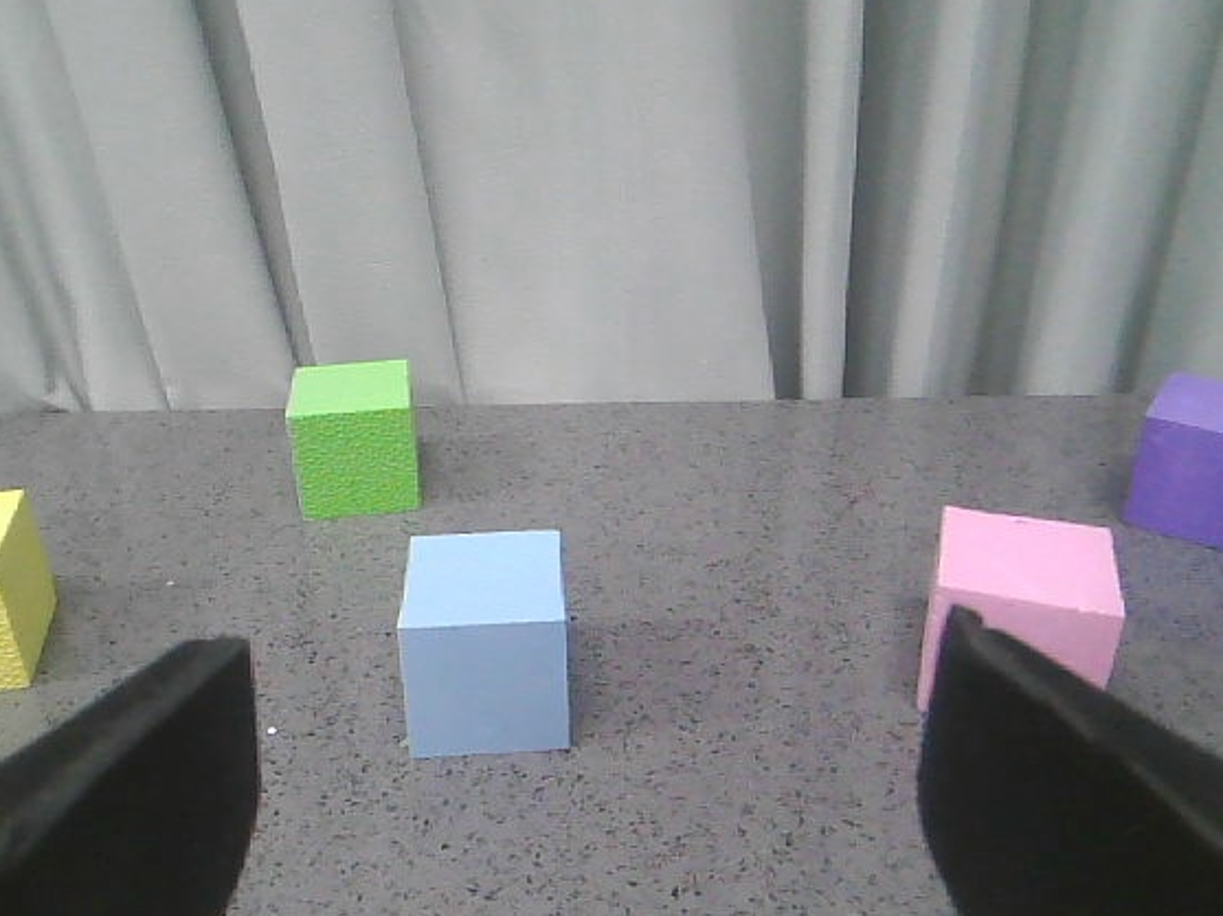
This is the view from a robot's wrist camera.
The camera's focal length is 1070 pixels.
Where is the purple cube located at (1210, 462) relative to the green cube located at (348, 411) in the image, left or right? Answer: right
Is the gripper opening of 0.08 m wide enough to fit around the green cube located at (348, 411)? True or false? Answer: True
